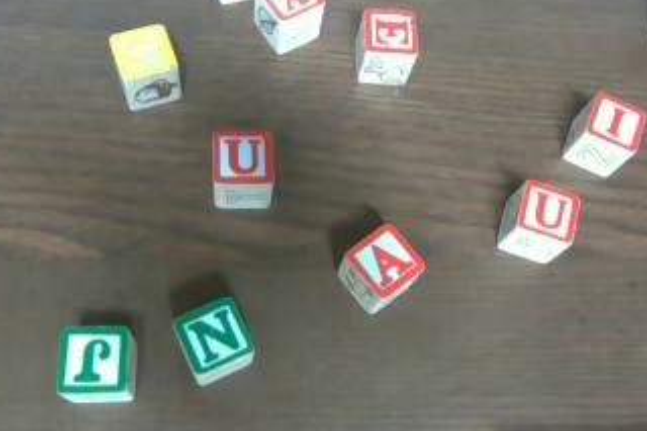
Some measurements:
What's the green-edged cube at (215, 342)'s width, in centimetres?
3.1 cm, roughly.
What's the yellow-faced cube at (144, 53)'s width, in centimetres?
3.0 cm, roughly.
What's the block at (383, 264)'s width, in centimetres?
3.9 cm, roughly.
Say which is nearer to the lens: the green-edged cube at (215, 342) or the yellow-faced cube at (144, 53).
The green-edged cube is the nearer one.
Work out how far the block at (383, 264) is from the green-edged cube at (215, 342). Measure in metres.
Around 0.090 m.
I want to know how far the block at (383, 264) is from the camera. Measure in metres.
Approximately 0.324 m.
